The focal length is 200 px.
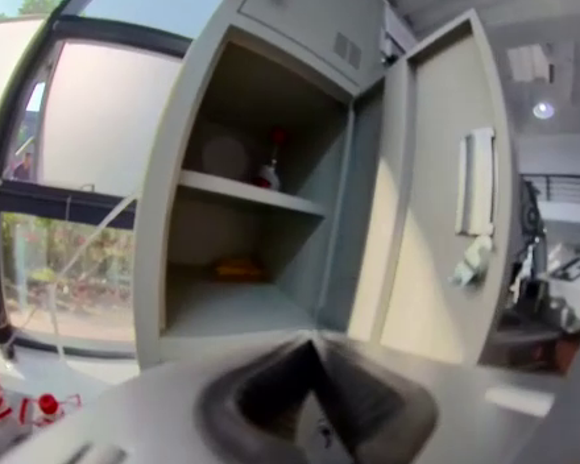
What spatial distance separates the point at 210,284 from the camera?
44.8 centimetres

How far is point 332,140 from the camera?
382mm

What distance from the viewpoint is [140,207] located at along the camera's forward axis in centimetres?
18.5

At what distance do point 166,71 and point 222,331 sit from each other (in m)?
1.043

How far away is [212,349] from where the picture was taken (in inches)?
9.11

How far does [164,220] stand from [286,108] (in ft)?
1.187

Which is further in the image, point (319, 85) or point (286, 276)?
point (286, 276)

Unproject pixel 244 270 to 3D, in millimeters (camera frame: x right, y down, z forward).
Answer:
(-129, 109, 552)

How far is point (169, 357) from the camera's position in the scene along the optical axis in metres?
0.204

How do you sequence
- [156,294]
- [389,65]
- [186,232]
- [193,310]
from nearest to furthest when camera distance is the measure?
[156,294] → [193,310] → [389,65] → [186,232]

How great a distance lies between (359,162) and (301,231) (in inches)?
7.60

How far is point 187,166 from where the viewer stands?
0.514 metres

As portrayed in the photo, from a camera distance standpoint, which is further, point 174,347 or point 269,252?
point 269,252

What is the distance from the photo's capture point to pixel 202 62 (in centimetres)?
19.2

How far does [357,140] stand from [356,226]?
156 mm

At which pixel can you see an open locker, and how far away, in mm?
[255, 228], 634 mm

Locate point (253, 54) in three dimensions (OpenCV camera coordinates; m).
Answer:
(-0.061, -0.273, 0.248)

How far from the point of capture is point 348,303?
30.1 cm

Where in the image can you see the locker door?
(439, 201)
